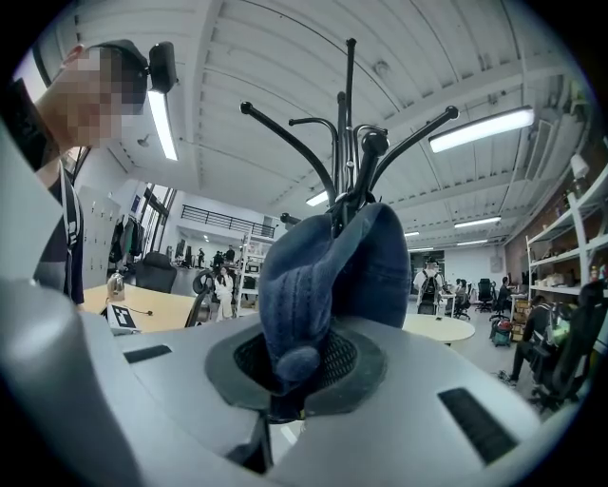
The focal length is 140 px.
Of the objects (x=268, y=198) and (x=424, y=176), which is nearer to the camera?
(x=424, y=176)

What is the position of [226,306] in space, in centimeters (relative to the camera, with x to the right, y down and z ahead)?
(-156.1, 140.2, 265.4)

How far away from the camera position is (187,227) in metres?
5.877

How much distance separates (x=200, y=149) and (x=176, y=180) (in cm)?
129.8

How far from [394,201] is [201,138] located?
379.5cm

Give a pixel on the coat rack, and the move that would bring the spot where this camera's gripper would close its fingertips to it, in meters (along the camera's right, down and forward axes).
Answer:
(349, 125), offset (0.105, -0.287, 0.133)

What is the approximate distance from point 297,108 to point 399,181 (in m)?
2.021

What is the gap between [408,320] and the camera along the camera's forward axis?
1.352 m

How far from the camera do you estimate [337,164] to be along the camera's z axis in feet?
0.756

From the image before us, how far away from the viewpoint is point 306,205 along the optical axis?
3396 mm

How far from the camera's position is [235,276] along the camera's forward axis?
3.224m

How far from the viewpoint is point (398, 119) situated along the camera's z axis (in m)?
1.063

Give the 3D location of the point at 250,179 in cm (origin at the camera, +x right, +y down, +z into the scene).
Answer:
(-101.8, -121.4, 266.9)

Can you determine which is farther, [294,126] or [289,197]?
[289,197]

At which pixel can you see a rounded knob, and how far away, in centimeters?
[372,142], 9.4 centimeters

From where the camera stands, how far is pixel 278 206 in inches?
140.52

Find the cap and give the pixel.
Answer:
(324,276)

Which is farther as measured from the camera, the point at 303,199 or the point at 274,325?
the point at 303,199

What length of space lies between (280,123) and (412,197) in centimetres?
283.6

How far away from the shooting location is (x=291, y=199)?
3.150 meters
